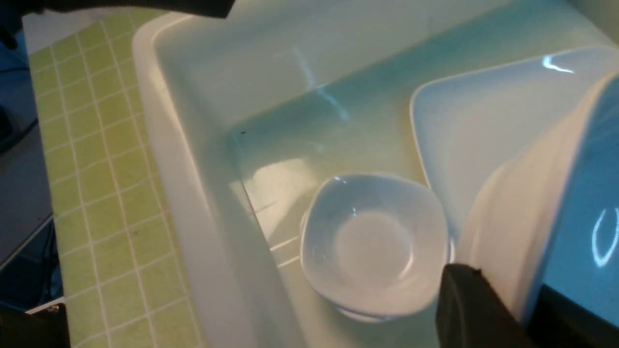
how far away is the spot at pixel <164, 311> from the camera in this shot Around 16.2 inches.
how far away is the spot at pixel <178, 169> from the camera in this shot Around 13.0 inches.
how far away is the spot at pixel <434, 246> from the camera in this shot Around 14.8 inches.
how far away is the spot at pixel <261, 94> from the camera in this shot Around 19.6 inches.
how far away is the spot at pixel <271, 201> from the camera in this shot Around 17.9 inches.
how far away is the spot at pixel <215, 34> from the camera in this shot Around 16.4 inches.
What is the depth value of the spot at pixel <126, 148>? 20.0 inches.
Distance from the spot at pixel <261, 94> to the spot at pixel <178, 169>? Around 7.6 inches.
